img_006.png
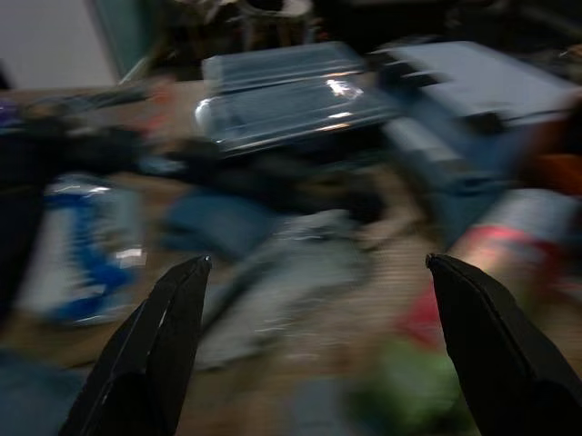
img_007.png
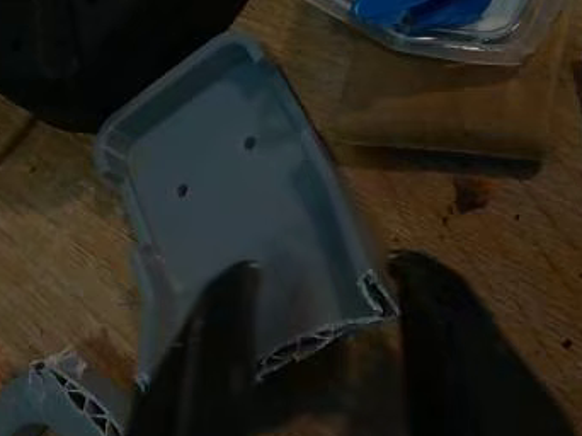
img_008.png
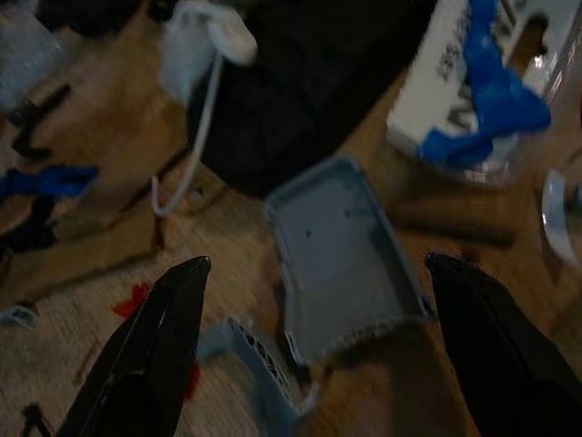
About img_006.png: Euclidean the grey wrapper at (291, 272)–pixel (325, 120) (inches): 5
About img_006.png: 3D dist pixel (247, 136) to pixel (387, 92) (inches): 6
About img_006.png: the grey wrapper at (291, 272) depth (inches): 8
